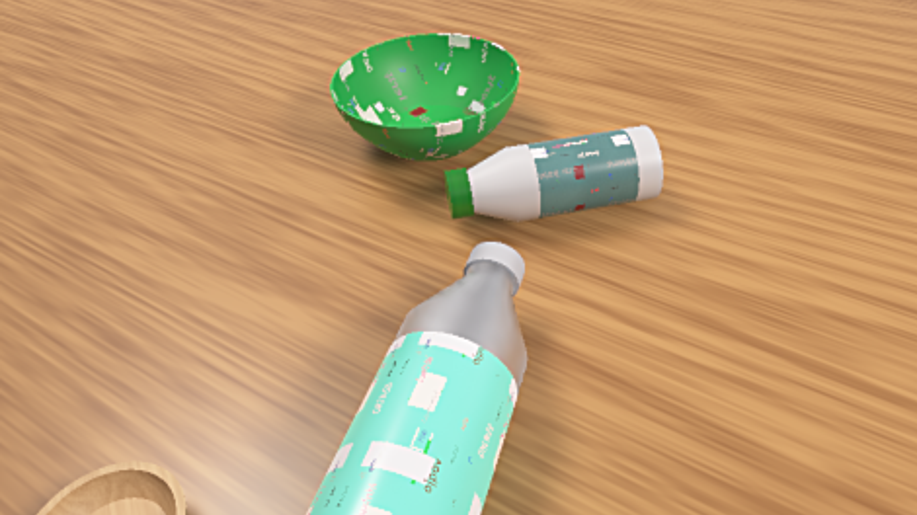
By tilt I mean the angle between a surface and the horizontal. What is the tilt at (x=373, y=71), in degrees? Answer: 65
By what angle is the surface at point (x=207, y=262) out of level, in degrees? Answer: 0
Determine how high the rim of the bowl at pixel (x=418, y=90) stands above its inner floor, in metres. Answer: 0.046
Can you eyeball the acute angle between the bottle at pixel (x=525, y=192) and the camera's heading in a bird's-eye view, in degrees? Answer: 85
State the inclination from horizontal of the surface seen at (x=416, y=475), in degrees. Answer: 21
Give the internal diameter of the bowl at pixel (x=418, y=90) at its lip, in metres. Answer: 0.129
